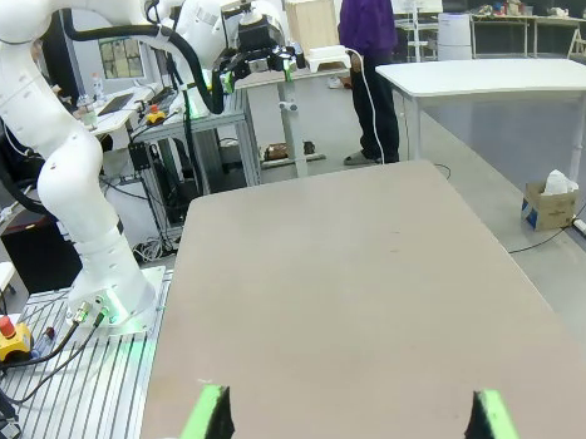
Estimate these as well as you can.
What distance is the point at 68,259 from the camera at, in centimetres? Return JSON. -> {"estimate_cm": 214.1}
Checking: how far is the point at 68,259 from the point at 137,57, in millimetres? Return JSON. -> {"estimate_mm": 1516}
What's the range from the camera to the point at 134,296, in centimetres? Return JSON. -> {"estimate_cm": 94.6}
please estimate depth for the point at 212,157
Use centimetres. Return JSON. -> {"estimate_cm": 271.1}
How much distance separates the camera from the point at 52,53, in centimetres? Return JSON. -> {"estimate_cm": 391.6}
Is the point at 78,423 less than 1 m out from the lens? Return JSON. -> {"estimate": true}
